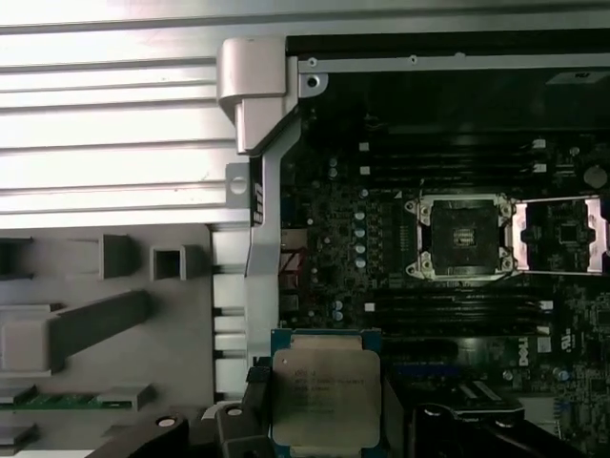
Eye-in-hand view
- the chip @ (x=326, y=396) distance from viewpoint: 149 millimeters.
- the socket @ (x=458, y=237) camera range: 328 millimeters.
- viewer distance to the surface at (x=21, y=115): 365 millimeters.
